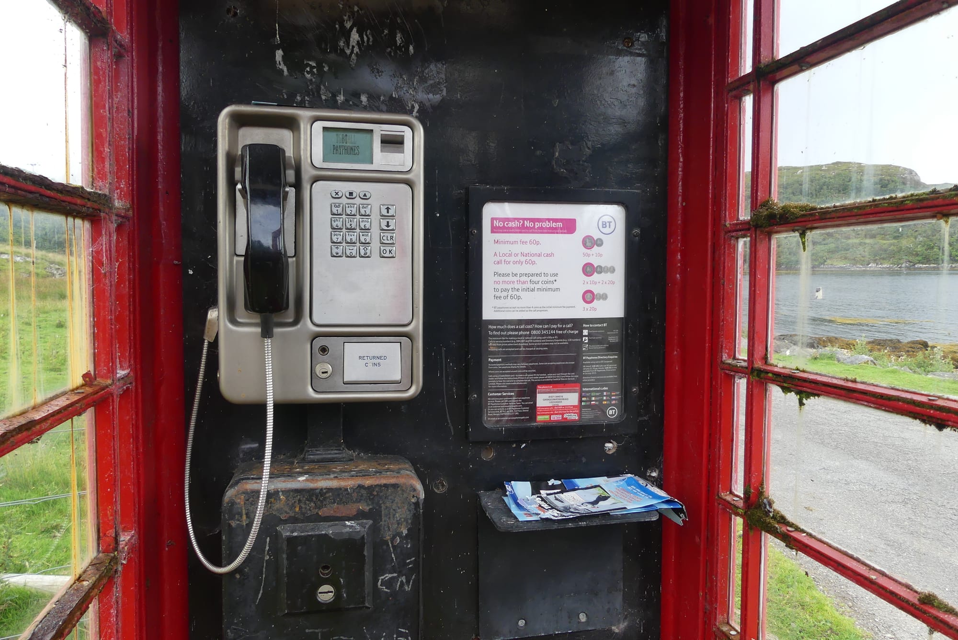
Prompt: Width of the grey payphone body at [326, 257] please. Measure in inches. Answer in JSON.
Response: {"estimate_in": 9.8}

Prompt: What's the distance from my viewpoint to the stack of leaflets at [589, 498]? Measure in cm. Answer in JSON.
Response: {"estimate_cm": 98.1}

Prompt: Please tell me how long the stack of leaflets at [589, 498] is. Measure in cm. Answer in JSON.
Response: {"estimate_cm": 26.8}

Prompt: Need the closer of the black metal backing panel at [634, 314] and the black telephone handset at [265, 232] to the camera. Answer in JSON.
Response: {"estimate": "black telephone handset"}

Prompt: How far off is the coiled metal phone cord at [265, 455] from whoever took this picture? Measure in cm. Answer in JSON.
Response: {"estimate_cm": 78.6}

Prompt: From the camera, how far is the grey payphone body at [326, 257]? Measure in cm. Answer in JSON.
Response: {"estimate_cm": 81.2}

